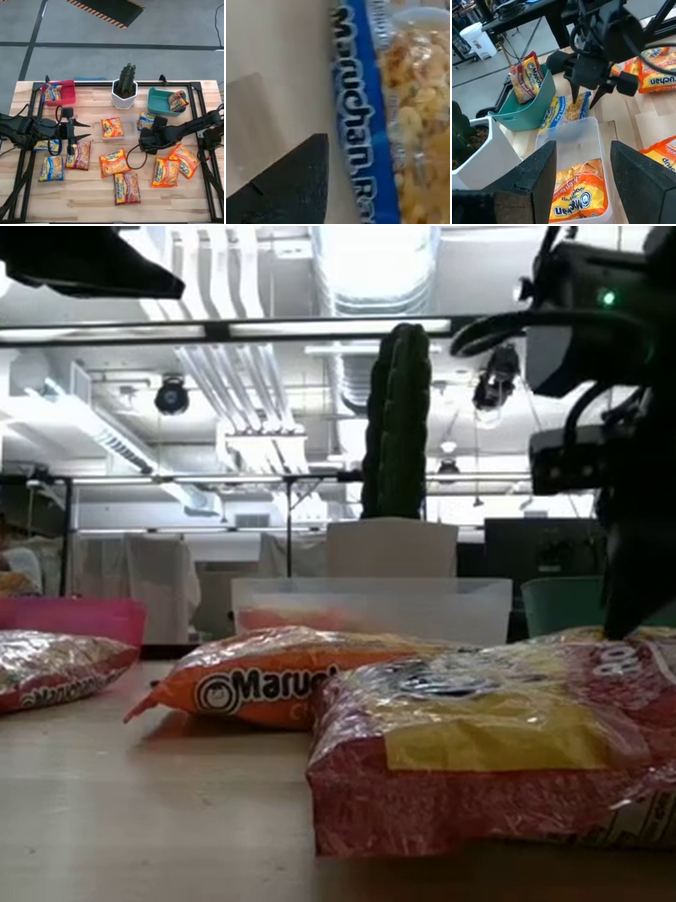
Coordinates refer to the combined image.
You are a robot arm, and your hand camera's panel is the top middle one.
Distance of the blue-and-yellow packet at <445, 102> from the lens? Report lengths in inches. ~4.9 inches
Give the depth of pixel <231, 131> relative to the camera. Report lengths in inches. ~5.1 inches
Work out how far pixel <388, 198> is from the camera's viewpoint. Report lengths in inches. ~4.9 inches
